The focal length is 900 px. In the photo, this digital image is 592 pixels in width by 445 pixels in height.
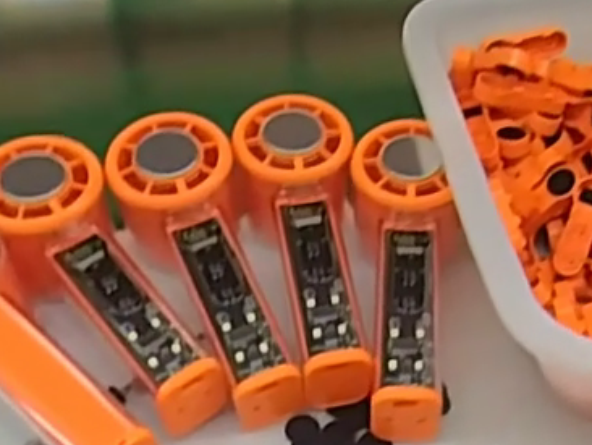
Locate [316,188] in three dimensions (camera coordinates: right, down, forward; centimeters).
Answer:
(1.0, -1.6, 43.7)

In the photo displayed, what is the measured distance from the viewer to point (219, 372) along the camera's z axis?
1.276 feet

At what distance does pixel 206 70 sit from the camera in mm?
2945

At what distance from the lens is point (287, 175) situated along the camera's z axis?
0.436 metres

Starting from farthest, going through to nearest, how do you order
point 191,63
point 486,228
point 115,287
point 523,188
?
1. point 191,63
2. point 523,188
3. point 115,287
4. point 486,228

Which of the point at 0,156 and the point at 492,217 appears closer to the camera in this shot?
the point at 492,217

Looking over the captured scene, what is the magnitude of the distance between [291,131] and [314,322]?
0.104 m

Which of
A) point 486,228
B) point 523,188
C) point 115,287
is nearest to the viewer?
point 486,228

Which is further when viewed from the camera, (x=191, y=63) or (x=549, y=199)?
(x=191, y=63)

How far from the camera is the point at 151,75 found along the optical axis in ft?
9.498

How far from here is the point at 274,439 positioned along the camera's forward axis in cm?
39.4

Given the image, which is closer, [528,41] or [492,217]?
[492,217]

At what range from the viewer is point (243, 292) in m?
0.407

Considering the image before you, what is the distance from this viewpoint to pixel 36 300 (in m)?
0.439

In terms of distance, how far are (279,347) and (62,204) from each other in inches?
4.65

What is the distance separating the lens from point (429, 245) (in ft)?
1.359

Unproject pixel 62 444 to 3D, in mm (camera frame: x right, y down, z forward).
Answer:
(-86, 82, 341)

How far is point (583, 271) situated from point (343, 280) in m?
0.119

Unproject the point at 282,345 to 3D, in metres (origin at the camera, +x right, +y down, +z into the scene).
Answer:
(-0.006, 0.053, 0.390)

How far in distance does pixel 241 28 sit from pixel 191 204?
256.8 centimetres

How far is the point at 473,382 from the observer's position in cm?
40.6

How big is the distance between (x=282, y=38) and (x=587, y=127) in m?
2.503

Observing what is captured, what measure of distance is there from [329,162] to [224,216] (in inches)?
2.22
